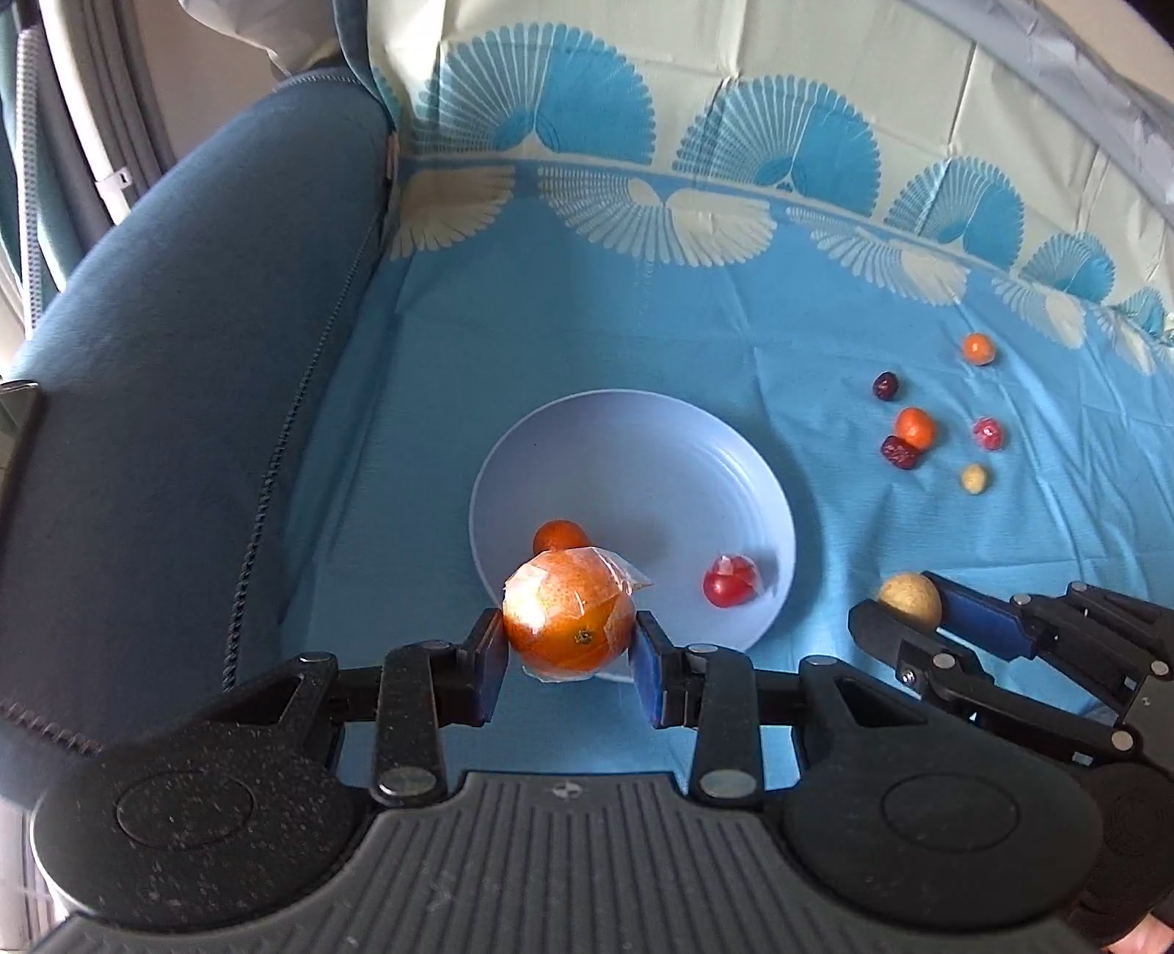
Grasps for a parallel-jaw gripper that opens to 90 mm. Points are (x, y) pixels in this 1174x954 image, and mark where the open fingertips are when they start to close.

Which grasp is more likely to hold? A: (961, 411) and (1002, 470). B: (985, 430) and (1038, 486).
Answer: A

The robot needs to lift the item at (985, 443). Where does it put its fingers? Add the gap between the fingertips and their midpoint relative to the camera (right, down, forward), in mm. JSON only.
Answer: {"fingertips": [[956, 411], [1012, 467]], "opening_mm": 76, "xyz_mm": [372, -46, 387]}

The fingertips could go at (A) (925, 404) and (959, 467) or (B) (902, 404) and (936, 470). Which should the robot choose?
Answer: B

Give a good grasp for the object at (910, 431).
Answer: [[877, 407], [939, 467]]

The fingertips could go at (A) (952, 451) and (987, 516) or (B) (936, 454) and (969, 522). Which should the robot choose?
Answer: A

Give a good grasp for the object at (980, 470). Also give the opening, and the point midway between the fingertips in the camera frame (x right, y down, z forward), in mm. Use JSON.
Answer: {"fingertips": [[968, 508], [971, 458]], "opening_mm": 58, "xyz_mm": [325, -7, 360]}

